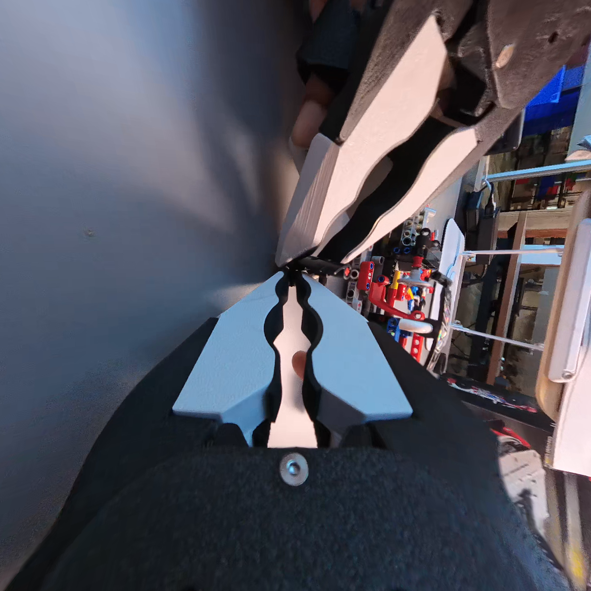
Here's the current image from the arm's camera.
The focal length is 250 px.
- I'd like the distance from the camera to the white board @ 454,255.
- 46.3 cm
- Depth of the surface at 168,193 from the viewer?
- 10.1 cm
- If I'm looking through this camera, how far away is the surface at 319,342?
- 8.5 cm
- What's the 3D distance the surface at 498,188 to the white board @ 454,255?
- 492.3 cm
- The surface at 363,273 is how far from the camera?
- 19.5 cm
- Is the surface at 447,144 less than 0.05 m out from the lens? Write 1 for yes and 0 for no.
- 0
